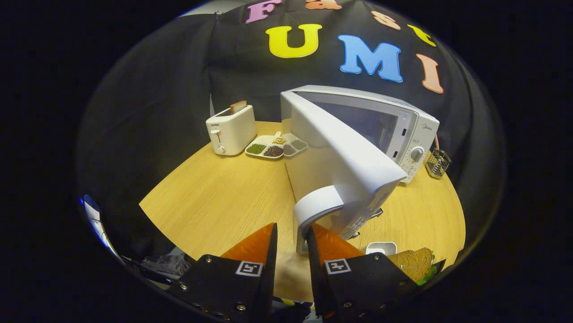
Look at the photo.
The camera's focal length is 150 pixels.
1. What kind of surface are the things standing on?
A light wooden tabletop
2. The spot at pixel [181, 122] vs the microwave @ [403, 130]: is the first one farther from the camera? True or false?
true
3. Along the optical axis, what's the offset from the spot at pixel [404, 114] to the table @ [224, 202]?
Around 9.3 cm deeper.
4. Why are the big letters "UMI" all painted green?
They aren't; they're yellow, blue and peach.
5. i need the depth for the small white dish @ [381, 247]
20.3 cm or so.
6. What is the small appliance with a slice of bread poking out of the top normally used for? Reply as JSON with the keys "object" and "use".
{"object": "toaster", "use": "toasting slices of bread"}
